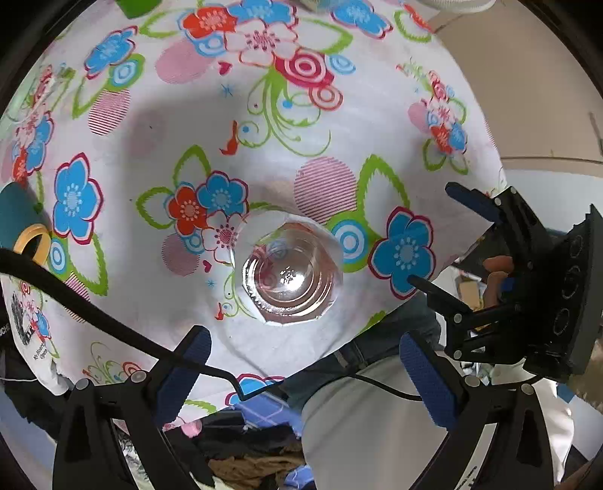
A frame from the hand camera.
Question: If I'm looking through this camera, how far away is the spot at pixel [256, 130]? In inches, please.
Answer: 6.5 inches.

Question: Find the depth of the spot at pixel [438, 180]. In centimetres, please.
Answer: 21.0 centimetres.

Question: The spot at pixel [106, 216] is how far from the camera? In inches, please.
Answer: 6.0 inches.

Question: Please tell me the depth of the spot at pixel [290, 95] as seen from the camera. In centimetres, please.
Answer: 16.2 centimetres.

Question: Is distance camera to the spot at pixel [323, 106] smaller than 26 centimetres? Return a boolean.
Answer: True

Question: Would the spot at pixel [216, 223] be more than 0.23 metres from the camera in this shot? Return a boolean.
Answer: False

